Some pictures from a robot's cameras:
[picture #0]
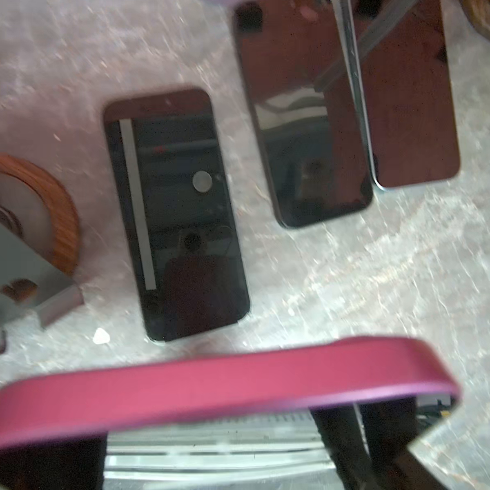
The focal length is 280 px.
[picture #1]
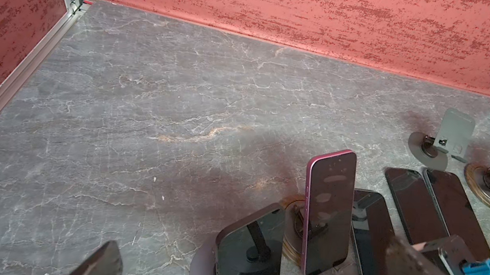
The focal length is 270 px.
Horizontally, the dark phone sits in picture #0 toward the left.
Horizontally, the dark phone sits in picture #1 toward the right.
